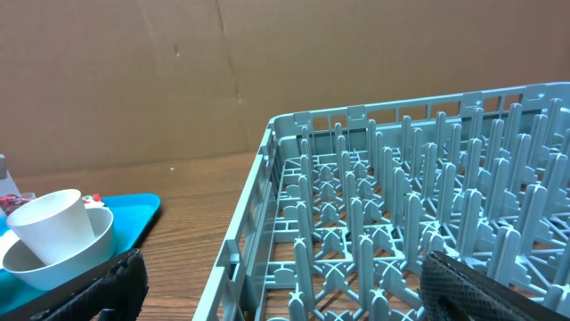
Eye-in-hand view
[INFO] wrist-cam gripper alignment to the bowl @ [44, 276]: left by 26.6 cm / down by 18.1 cm
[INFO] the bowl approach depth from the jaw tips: 16.3 cm
